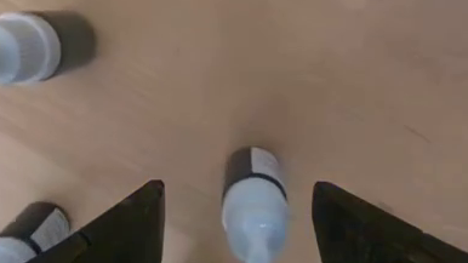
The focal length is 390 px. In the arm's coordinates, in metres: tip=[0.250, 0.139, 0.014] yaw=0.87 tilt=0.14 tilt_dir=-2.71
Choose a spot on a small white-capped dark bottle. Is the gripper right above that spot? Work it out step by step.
Small white-capped dark bottle: at (254, 206)
Going straight down, the gripper lands at: (246, 197)
Gap right in the picture: about 0.003 m
Gap up in the picture: about 0.000 m
Picture right, in the arm's axes = (cos(yaw), sin(yaw)) = (cos(0.87), sin(0.87)) = (0.645, 0.764)
Picture up, in the arm's axes = (-sin(yaw), cos(yaw)) = (-0.764, 0.645)
Move = gap right * picture right + gap up * picture up = 0.003 * (0.645, 0.764) + 0.000 * (-0.764, 0.645) = (0.002, 0.002) m
Target = tip + move = (0.250, 0.139) + (0.002, 0.002) = (0.252, 0.141) m
Distance to move = sqrt(0.002^2 + 0.002^2) = 0.003 m
Lined up (within 0.02 m)? 0.003 < 0.02, so yes
